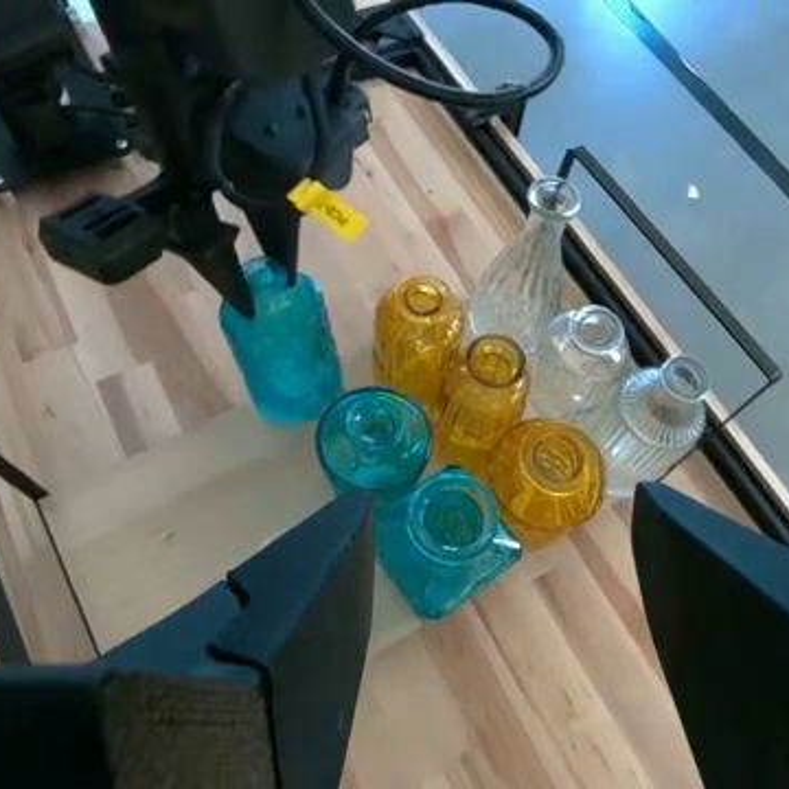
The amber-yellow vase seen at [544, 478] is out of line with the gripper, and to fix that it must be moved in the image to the left.
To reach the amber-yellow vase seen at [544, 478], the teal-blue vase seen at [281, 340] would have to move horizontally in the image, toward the right.
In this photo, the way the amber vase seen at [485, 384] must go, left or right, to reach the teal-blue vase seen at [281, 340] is left.
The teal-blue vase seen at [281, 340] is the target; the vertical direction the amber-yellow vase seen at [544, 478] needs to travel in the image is up.
